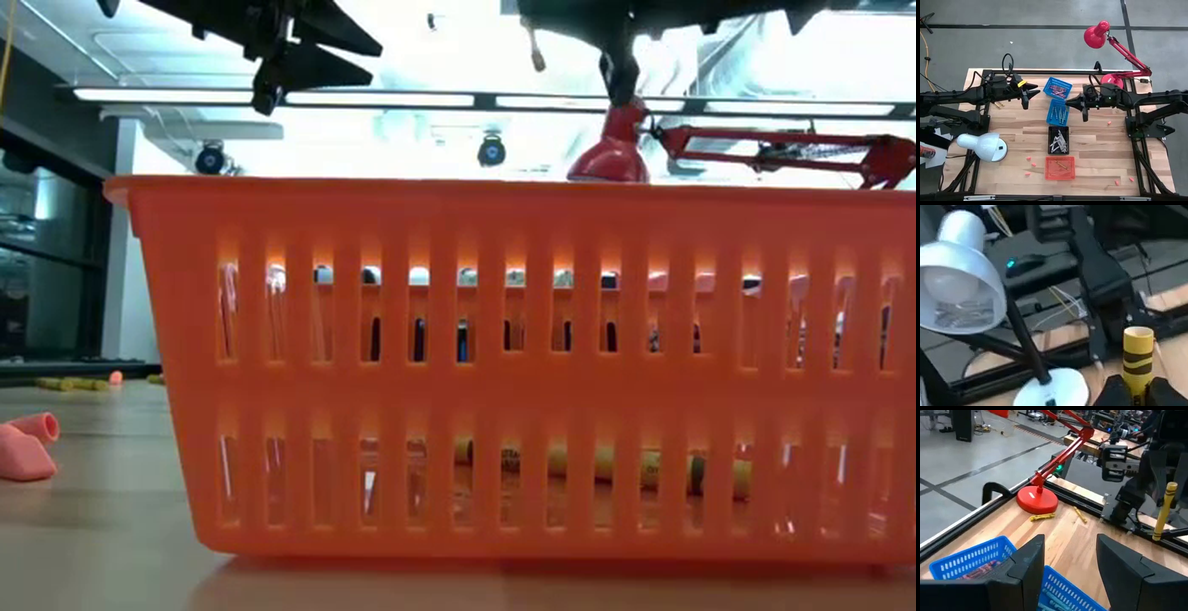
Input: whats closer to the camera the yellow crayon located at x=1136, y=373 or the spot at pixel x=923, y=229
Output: The yellow crayon located at x=1136, y=373.
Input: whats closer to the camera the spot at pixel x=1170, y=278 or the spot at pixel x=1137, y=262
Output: The spot at pixel x=1170, y=278.
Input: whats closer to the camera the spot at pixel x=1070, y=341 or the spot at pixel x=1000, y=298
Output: The spot at pixel x=1000, y=298.
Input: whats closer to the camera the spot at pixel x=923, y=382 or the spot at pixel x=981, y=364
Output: The spot at pixel x=923, y=382.
